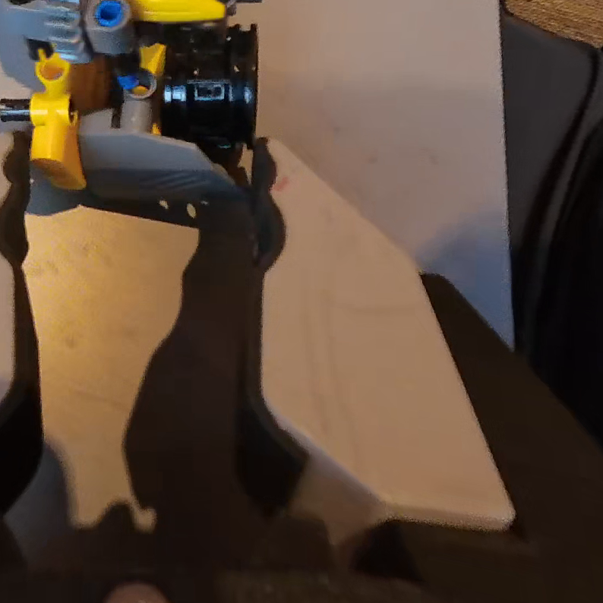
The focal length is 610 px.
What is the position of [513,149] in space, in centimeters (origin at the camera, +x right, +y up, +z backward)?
(9.9, 7.8, -32.9)

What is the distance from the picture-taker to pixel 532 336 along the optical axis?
30.9 cm

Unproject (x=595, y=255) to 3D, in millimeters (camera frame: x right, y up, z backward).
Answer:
(119, 24, -303)

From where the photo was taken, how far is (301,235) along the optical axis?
102 millimetres

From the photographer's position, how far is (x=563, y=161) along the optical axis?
333 millimetres

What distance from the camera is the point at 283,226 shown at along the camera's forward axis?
10.3 centimetres

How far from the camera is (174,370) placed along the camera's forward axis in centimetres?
15.0

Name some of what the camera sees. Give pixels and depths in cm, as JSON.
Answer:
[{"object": "black wheel hub", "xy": [206, 99], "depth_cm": 12.3}]

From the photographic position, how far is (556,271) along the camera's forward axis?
1.029ft

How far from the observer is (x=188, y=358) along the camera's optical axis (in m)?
0.152

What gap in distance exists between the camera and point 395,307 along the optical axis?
93 mm
